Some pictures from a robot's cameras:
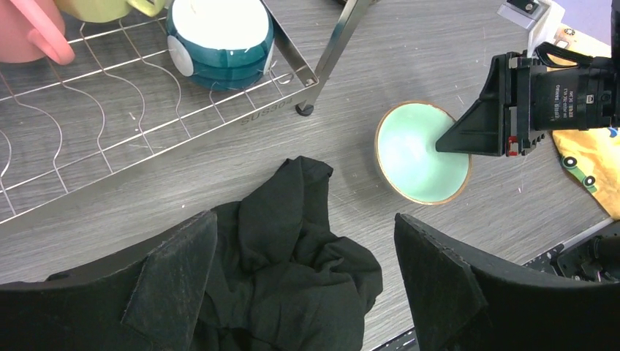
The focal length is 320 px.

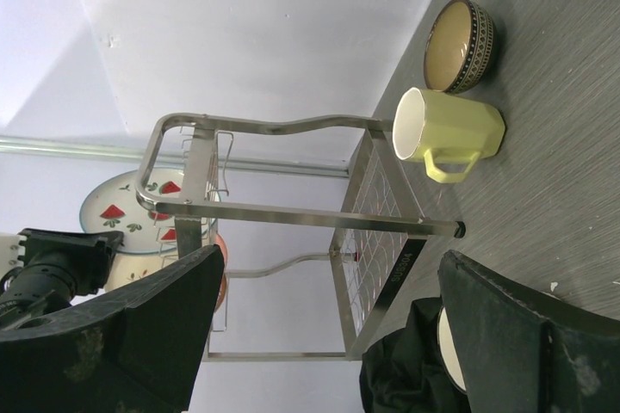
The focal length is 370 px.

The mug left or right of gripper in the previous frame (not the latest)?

Left.

